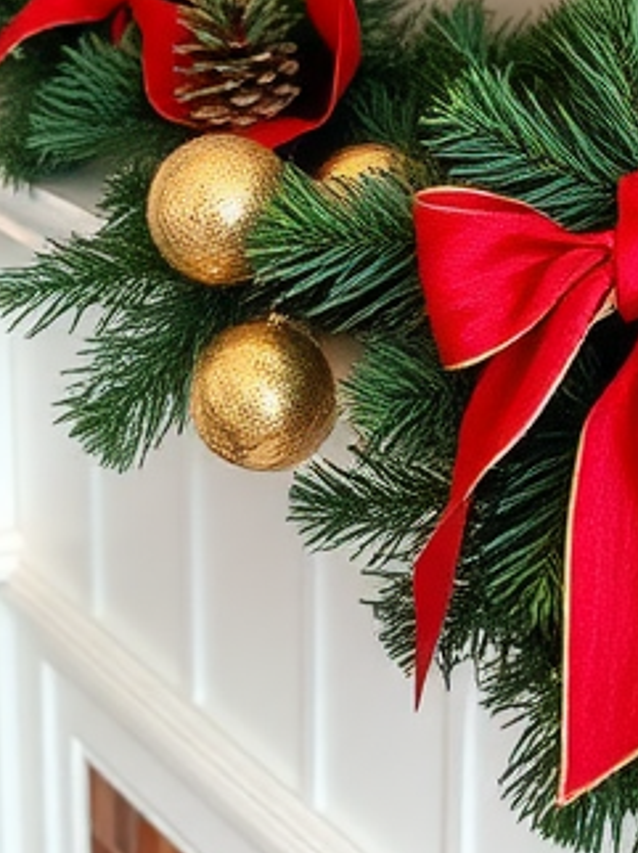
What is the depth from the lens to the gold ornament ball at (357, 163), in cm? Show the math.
Edges: (317, 169), (408, 158)
Real size across the view ≈ 3.4 cm
Apparent size = √((408 - 317)² + (169 - 158)²) = 92 px
Focal length ≈ 2040 px
Distance from the camera = focal length · real size / apparent size = 2040 · 3.4 / 92 = 75.4 cm
